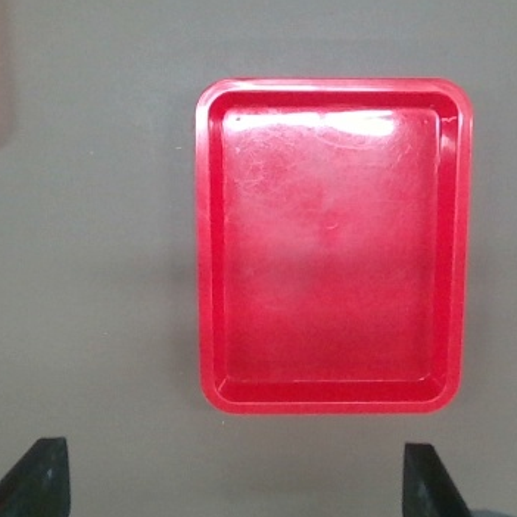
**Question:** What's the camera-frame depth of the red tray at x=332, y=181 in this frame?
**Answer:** 22.6 in from the camera.

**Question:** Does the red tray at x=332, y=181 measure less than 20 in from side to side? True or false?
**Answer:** True

